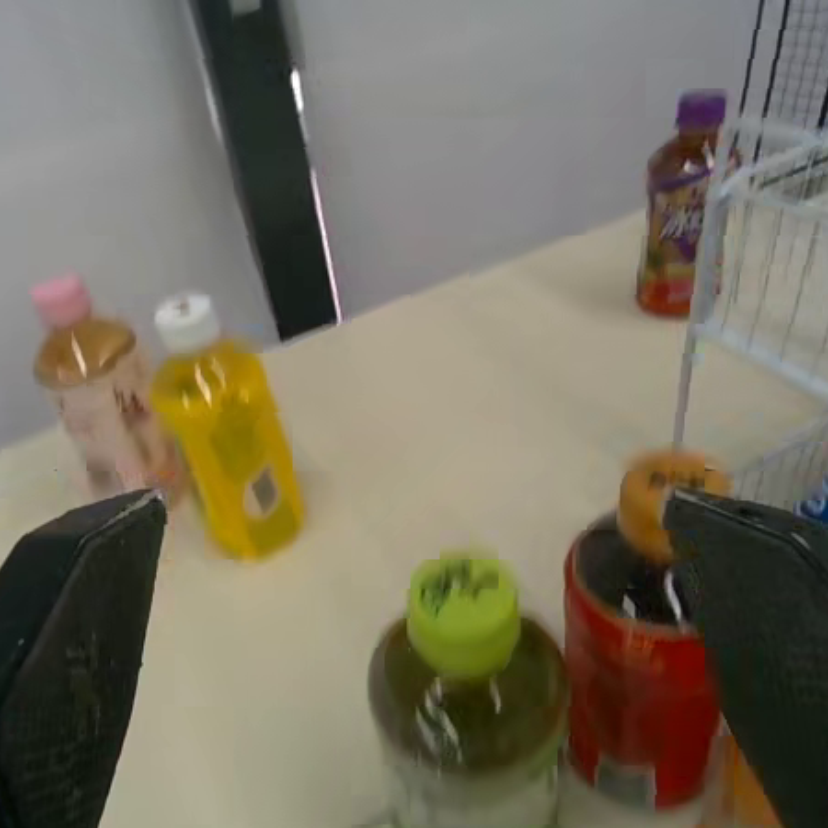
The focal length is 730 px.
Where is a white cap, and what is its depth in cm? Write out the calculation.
Pixel: (186, 317)
Edges: (159, 333), (214, 312)
Size in pixels = √((214 − 159)² + (333 − 312)²) = 59 px
Actual size ≈ 2.9 cm
Distance from the camera = focal length × actual size / size in pixels = 730 × 2.9 / 59 = 35.9 cm
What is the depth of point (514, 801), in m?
0.219
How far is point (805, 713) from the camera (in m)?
0.072
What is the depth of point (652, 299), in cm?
56.6
